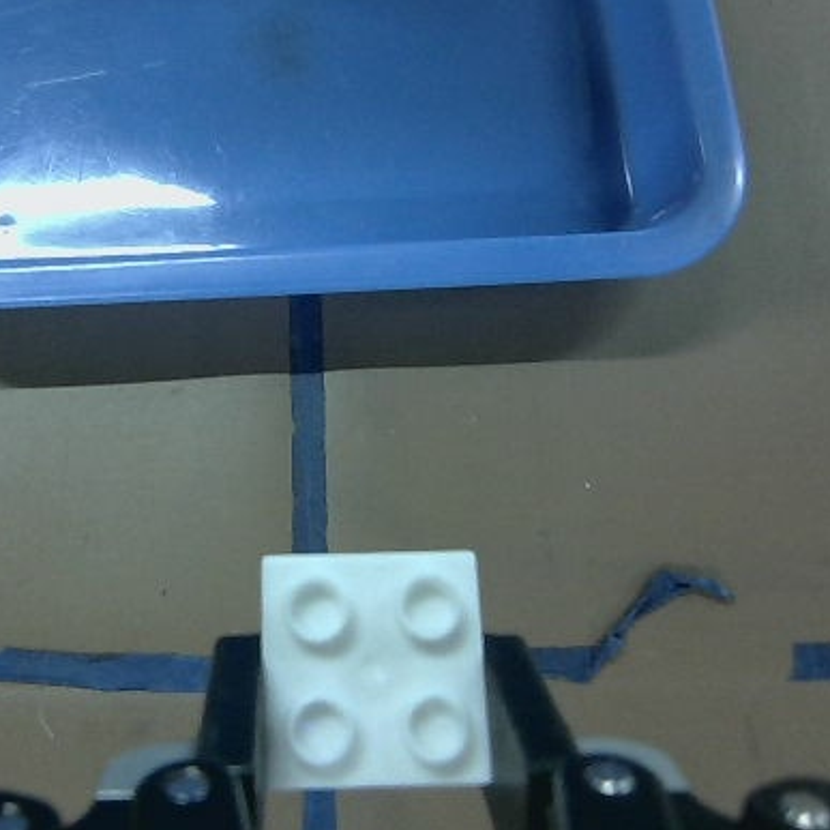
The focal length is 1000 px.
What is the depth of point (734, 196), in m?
0.286
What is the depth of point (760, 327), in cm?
30.9
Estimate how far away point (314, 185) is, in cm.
32.4
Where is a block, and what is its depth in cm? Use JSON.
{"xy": [374, 687], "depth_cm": 14.4}
